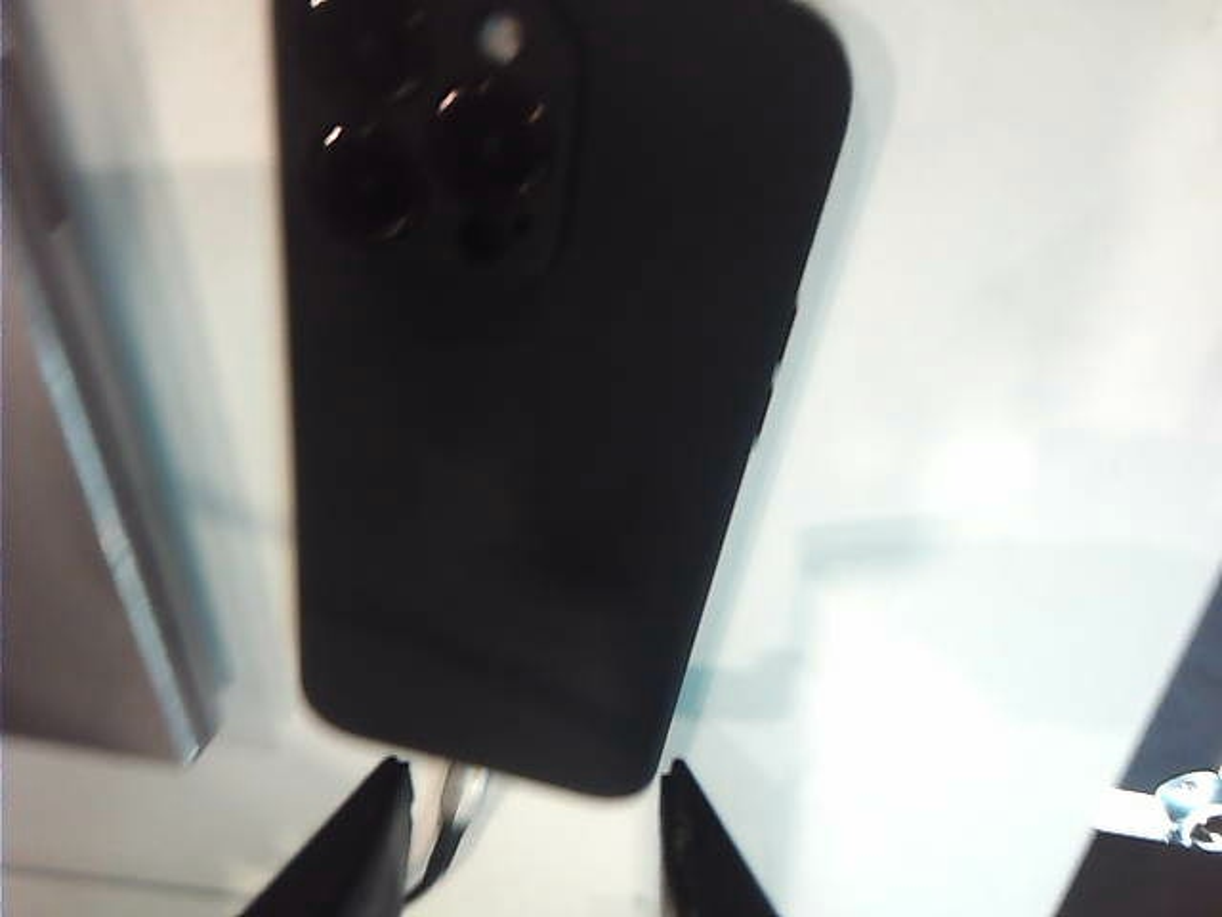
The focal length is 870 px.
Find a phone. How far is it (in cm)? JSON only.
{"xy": [554, 201], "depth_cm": 12.6}
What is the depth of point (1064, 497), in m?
0.151
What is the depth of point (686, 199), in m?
0.125
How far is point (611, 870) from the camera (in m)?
0.226
